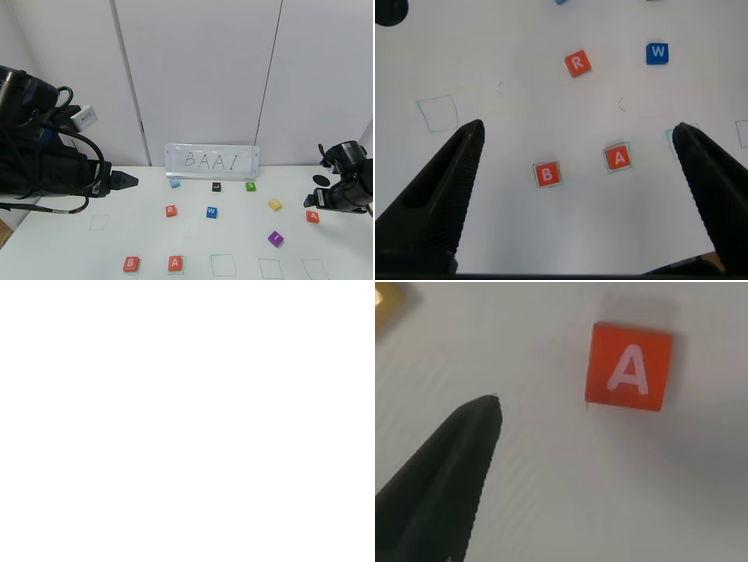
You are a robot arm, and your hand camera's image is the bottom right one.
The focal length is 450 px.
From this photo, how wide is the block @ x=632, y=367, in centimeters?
Around 3.0 centimeters, I'd say.
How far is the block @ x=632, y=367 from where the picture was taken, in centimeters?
16.7 centimeters or so.
